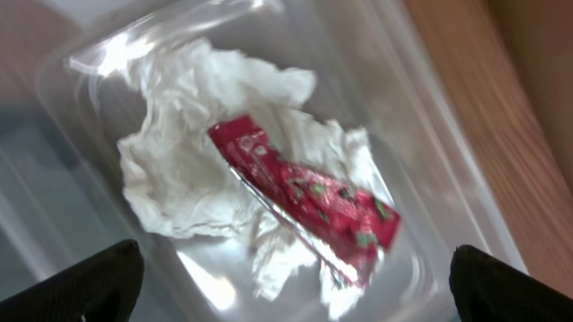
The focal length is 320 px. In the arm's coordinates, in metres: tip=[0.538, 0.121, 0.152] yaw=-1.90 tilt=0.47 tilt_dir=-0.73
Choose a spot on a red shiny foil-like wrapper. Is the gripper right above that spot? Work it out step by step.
Red shiny foil-like wrapper: pixel (331, 207)
Where the gripper would land: (264, 195)
Gap right in the image ≈ 0.044 m
Gap up in the image ≈ -0.010 m
Image right, in the arm's axes = (cos(yaw), sin(yaw)) = (cos(-1.90), sin(-1.90)) = (-0.323, -0.946)
Image up, in the arm's axes = (-sin(yaw), cos(yaw)) = (0.946, -0.323)
Move = gap right × image right + gap up × image up = 0.044 × (-0.323, -0.946) + (-0.010) × (0.946, -0.323) = (-0.024, -0.038) m
New position = tip + move = (0.538, 0.121) + (-0.024, -0.038) = (0.514, 0.083) m
Length of the move = √((-0.024)² + (-0.038)²) = 0.045 m
Lined up (within 0.02 m)? 0.045 ≥ 0.02, so no
